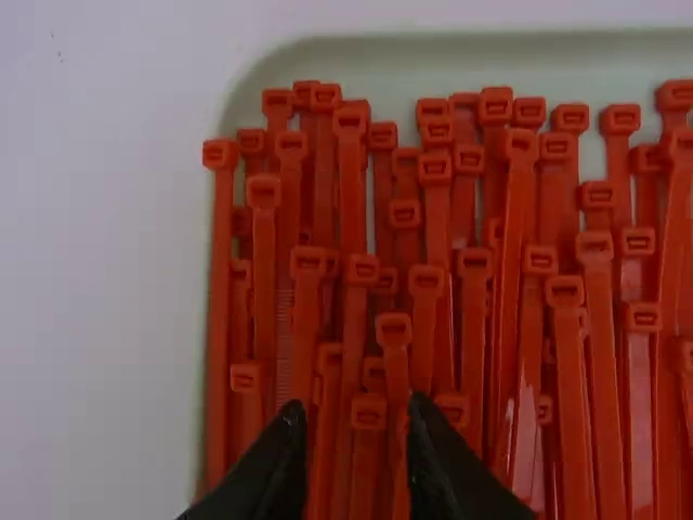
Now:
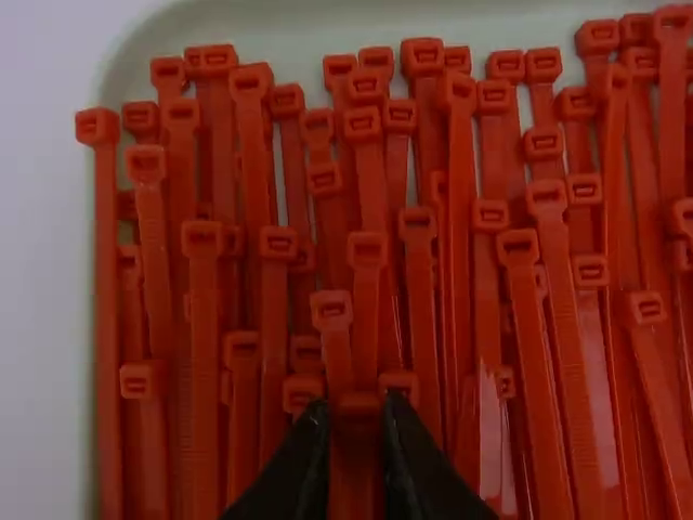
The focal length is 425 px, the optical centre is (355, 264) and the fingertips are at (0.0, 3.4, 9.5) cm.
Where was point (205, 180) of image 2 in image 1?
[306, 205]
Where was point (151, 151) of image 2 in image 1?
[269, 182]
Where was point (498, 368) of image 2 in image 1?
[537, 396]
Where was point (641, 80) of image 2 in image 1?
out of view
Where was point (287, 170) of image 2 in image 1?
[377, 201]
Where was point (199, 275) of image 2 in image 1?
[303, 295]
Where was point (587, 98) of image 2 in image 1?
[657, 155]
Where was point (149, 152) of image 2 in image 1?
[268, 182]
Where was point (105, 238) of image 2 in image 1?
[221, 254]
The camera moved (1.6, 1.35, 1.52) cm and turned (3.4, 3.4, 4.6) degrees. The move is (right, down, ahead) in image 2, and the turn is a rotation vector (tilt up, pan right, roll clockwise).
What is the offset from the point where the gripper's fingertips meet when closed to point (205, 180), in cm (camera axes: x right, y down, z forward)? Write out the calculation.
In image 1: (306, 205)
Lens distortion: small
Without the rotation = (306, 205) rotated by (-3.4, -3.4, -4.6) degrees = (277, 235)
Shift in x = 277 - 205 = 72 px
Pixels from centre = 277 - 355 = -78 px
Depth = (focal length * move right - pixels from centre * move ahead) / shift = (425 * 1.6 - (-78) * 1.52) / 72 = (680 - (-118.56)) / 72 = 798.56 / 72 = 11.1 cm
Right of the camera = (x - centre x) * depth / focal length = (205 - 355) * 11.1 / 425 = -3.9 cm
Down from the camera = (y - centre y) * depth / focal length = (180 - 264) * 11.1 / 425 = -2.2 cm
Offset = (right, down, depth) - fingertips = (-3.9, -2.2, 11.1) - (0.0, 3.4, 9.5) = (-3.9, -5.6, 1.6) cm
Would closing now pinch that exact spot? no
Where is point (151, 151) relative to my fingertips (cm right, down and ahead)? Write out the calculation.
In image 1: (269, 182)
Lens distortion: small
Without the rotation = (269, 182) rotated by (-3.4, -3.4, -4.6) degrees = (238, 215)
Shift in x = 238 - 151 = 87 px
Pixels from centre = 238 - 355 = -117 px
Depth = (focal length * move right - pixels from centre * move ahead) / shift = (425 * 1.6 - (-117) * 1.52) / 87 = (680 - (-177.84)) / 87 = 857.84 / 87 = 9.9 cm
Right of the camera = (x - centre x) * depth / focal length = (151 - 355) * 9.9 / 425 = -4.8 cm
Down from the camera = (y - centre y) * depth / focal length = (151 - 264) * 9.9 / 425 = -2.6 cm
Offset = (right, down, depth) - fingertips = (-4.8, -2.6, 9.9) - (0.0, 3.4, 9.5) = (-4.8, -6.0, 0.4) cm
Would closing now pinch that exact spot? no
